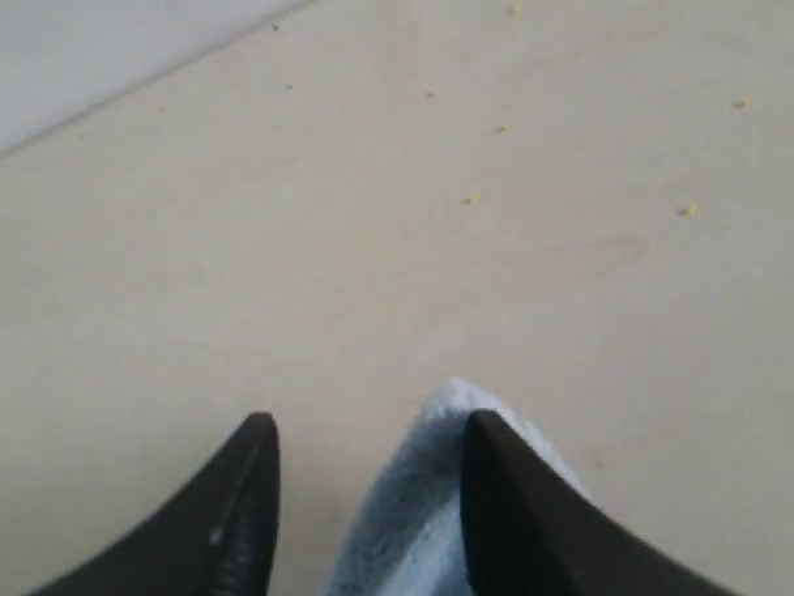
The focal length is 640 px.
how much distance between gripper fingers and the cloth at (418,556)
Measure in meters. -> Something like 0.023 meters.
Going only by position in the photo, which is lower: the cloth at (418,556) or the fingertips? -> In the photo, the cloth at (418,556) appears lower than the fingertips.
